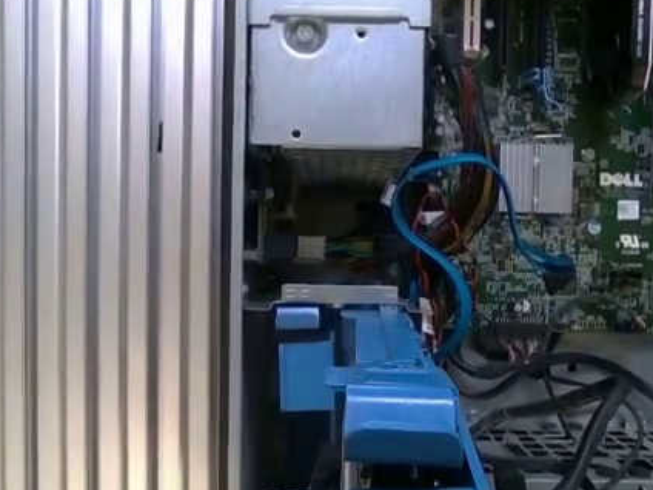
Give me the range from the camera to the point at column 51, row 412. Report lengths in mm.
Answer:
roughly 380 millimeters
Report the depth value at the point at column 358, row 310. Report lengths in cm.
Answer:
roughly 23.0 centimeters
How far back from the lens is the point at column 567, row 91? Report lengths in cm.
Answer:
roughly 36.6 centimeters
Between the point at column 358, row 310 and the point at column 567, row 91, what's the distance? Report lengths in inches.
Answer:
roughly 8.8 inches
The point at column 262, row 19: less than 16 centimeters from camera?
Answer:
no
